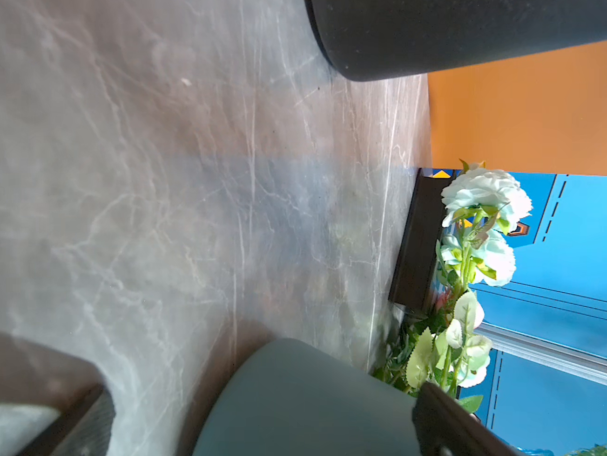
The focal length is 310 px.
how far to the black vase from the fingertips
(Unit: metres) 0.151 metres
